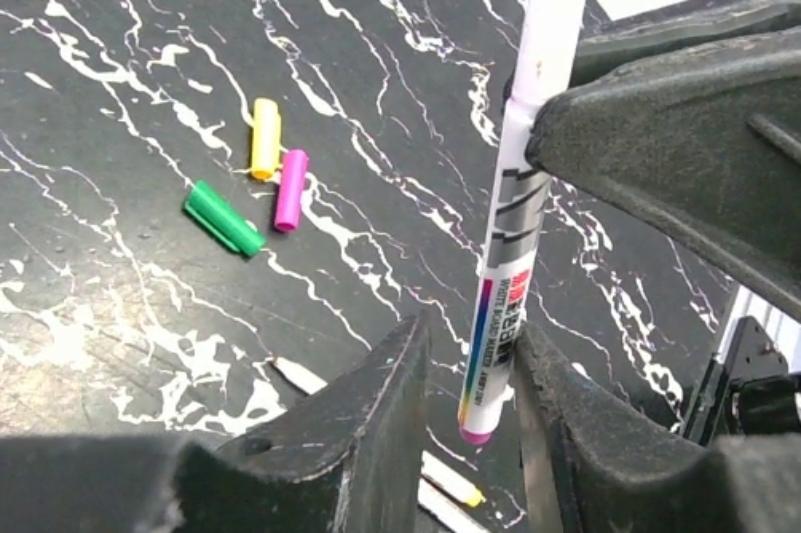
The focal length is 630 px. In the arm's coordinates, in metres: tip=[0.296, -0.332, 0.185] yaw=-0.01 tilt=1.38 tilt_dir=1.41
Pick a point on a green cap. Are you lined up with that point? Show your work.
Green cap: at (203, 205)
Spot straight below the gripper: (229, 435)
Error right in the picture ≈ -0.034 m
Error up in the picture ≈ 0.099 m
Picture right, in the arm's axes = (cos(yaw), sin(yaw)) = (cos(-0.01), sin(-0.01)) = (1.000, -0.010)
Picture up, in the arm's axes = (-sin(yaw), cos(yaw)) = (0.010, 1.000)
Move = error right · picture right + error up · picture up = -0.034 · (1.000, -0.010) + 0.099 · (0.010, 1.000) = (-0.033, 0.099) m
New position = tip + move = (0.296, -0.332) + (-0.033, 0.099) = (0.263, -0.233) m
Distance to move = √((-0.033)² + 0.099²) = 0.104 m
Lined up (within 0.02 m)? 0.104 ≥ 0.02, so no
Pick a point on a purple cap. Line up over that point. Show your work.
Purple cap: at (294, 165)
Spot straight below the gripper: (229, 435)
Error right in the picture ≈ 0.004 m
Error up in the picture ≈ 0.134 m
Picture right, in the arm's axes = (cos(yaw), sin(yaw)) = (cos(-0.01), sin(-0.01)) = (1.000, -0.010)
Picture up, in the arm's axes = (-sin(yaw), cos(yaw)) = (0.010, 1.000)
Move = error right · picture right + error up · picture up = 0.004 · (1.000, -0.010) + 0.134 · (0.010, 1.000) = (0.005, 0.134) m
New position = tip + move = (0.296, -0.332) + (0.005, 0.134) = (0.301, -0.198) m
Distance to move = √(0.005² + 0.134²) = 0.134 m
Lined up to begin with (within 0.02 m)? 0.134 ≥ 0.02, so no
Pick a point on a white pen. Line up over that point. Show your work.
White pen: at (433, 501)
Spot straight below the gripper: (229, 435)
Error right in the picture ≈ 0.102 m
Error up in the picture ≈ -0.021 m
Picture right, in the arm's axes = (cos(yaw), sin(yaw)) = (cos(-0.01), sin(-0.01)) = (1.000, -0.010)
Picture up, in the arm's axes = (-sin(yaw), cos(yaw)) = (0.010, 1.000)
Move = error right · picture right + error up · picture up = 0.102 · (1.000, -0.010) + (-0.021) · (0.010, 1.000) = (0.102, -0.022) m
New position = tip + move = (0.296, -0.332) + (0.102, -0.022) = (0.398, -0.354) m
Distance to move = √(0.102² + (-0.022)²) = 0.104 m
Lined up to begin with (within 0.02 m)? 0.104 ≥ 0.02, so no
